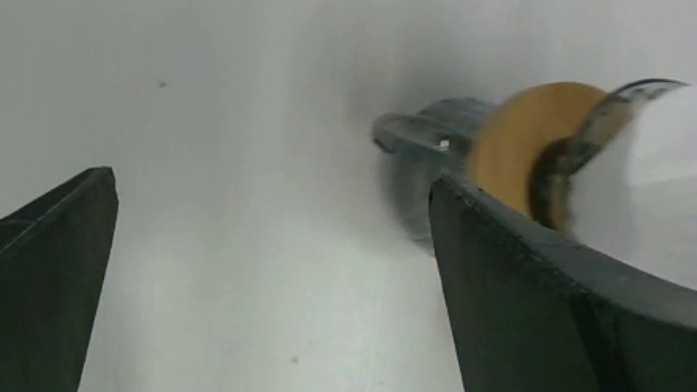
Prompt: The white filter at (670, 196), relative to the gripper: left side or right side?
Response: right

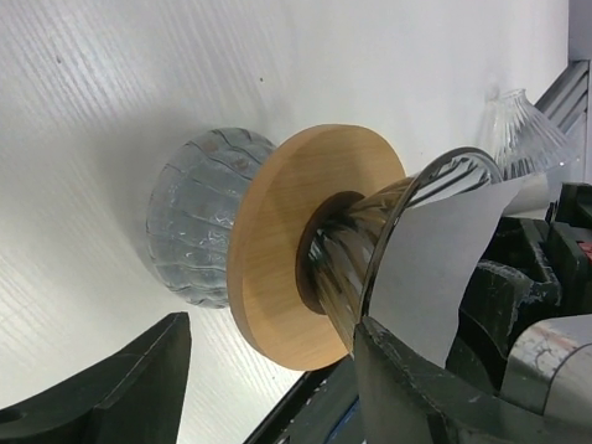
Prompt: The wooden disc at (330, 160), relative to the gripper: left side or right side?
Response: right

